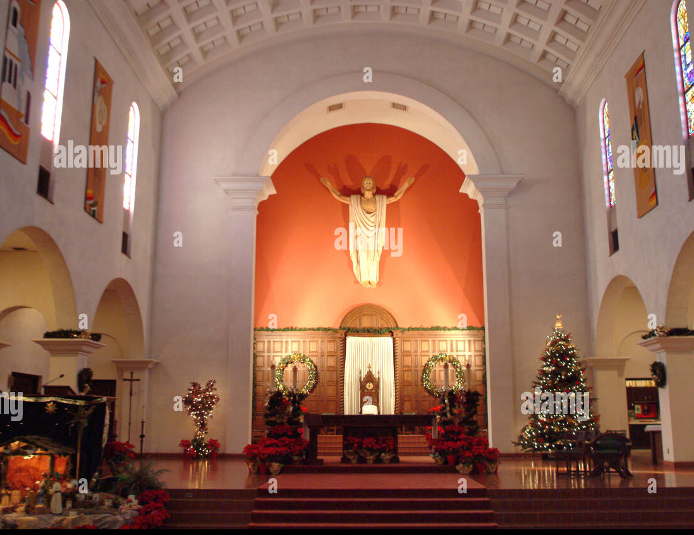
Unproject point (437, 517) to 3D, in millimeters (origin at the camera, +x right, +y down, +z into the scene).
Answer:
(1436, 3955, 11272)

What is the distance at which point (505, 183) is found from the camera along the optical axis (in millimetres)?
20192

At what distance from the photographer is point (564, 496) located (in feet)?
38.4

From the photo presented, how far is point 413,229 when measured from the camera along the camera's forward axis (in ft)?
80.5

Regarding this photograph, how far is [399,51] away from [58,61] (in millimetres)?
10317

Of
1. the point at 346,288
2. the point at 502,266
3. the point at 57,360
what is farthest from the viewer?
the point at 346,288

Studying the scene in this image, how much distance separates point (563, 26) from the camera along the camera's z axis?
731 inches

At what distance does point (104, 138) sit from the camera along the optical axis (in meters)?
16.6

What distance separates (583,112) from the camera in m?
20.1

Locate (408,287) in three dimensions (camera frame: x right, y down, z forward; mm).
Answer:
(2079, 671, 24056)

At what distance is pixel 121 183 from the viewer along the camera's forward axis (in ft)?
59.1

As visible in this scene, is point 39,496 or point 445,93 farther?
point 445,93

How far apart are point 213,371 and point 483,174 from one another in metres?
9.35

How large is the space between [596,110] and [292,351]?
11467 millimetres

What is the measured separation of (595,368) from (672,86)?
26.0 feet

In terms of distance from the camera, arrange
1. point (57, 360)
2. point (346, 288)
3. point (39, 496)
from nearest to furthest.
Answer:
point (39, 496) → point (57, 360) → point (346, 288)

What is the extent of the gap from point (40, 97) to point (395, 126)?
1322cm

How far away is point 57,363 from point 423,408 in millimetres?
11375

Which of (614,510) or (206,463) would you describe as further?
(206,463)

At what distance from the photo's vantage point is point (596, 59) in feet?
60.4

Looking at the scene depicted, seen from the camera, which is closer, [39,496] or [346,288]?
[39,496]

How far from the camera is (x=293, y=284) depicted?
24.1 meters

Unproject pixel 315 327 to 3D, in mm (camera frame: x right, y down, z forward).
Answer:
(-1029, 1954, 23193)
